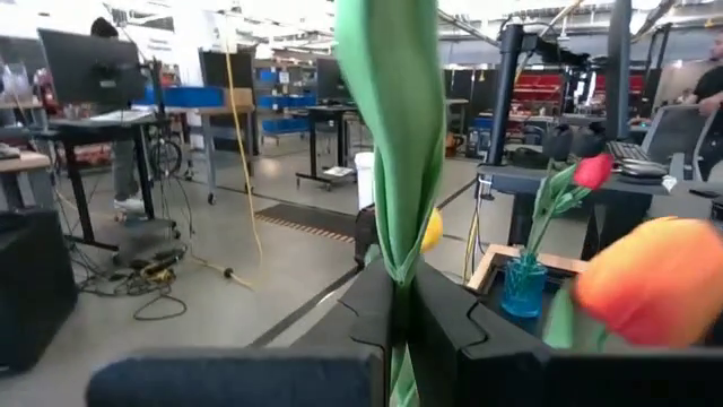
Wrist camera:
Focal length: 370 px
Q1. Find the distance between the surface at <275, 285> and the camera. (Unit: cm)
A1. It's about 230 cm away.

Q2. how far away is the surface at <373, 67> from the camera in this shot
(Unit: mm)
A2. Approximately 74 mm.

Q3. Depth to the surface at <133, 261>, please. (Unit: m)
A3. Depth: 2.51 m.

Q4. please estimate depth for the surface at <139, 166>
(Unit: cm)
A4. Roughly 284 cm from the viewpoint.

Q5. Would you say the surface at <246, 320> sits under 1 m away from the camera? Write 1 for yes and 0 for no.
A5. 0

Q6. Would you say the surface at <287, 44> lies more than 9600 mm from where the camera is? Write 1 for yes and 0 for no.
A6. 0

